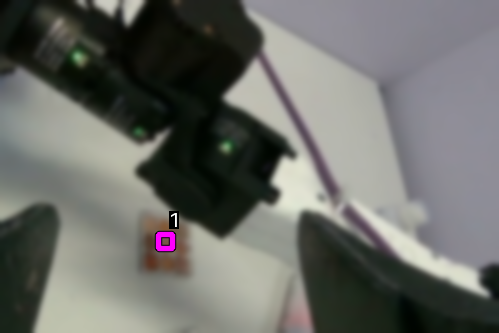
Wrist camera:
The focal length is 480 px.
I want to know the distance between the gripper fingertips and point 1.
39.6cm
